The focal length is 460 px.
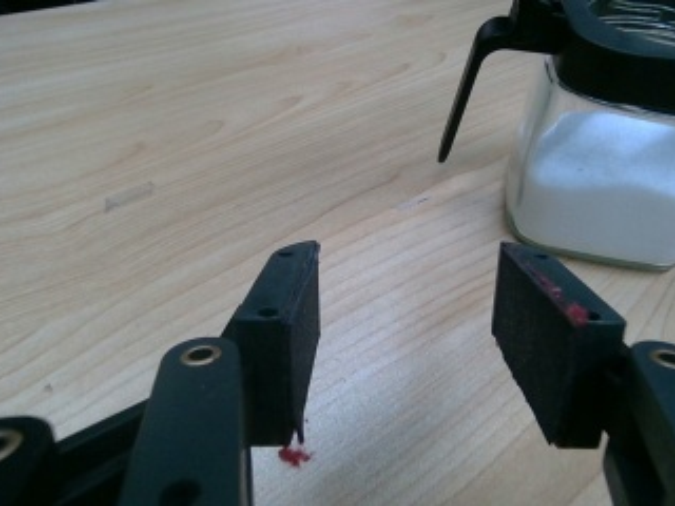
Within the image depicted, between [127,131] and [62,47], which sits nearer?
[127,131]

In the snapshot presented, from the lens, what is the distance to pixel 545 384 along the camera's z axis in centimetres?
7.8

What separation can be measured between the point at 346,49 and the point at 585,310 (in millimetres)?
297

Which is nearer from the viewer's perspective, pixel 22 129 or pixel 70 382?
pixel 70 382

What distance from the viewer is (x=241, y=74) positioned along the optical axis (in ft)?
0.97

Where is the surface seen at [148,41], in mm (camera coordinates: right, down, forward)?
(-134, -151, 333)

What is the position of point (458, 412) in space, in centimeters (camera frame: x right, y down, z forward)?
(3.7, 4.8, 13.6)

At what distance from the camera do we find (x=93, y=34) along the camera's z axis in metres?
0.34

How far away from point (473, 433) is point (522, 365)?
0.05 metres

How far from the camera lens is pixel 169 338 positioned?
15.6 centimetres

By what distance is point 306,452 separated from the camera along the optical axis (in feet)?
0.42

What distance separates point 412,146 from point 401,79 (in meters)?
0.08

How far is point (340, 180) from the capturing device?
21.7 centimetres

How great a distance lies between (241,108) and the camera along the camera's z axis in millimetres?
265

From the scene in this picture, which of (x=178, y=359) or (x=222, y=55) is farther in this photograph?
(x=222, y=55)

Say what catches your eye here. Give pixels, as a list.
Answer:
- glass jar [646, 159]

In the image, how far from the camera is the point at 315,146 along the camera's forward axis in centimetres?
23.7

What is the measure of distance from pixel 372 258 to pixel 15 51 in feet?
0.99
